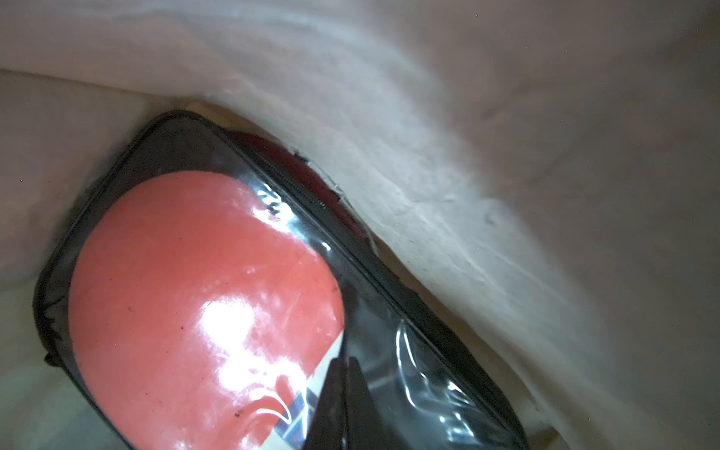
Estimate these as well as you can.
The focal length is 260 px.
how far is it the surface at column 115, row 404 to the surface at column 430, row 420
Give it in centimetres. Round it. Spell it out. eighteen centimetres
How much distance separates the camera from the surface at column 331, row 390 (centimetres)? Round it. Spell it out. eight centimetres
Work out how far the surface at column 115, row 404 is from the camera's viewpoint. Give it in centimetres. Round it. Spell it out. fourteen centimetres
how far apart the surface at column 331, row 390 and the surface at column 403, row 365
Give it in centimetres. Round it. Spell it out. nine centimetres
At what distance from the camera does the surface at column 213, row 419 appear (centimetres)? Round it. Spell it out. fourteen centimetres
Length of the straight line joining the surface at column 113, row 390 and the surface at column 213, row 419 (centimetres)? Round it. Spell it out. six centimetres
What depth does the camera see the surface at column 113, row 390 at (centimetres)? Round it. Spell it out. fourteen centimetres
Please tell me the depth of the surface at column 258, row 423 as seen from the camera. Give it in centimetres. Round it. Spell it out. fourteen centimetres
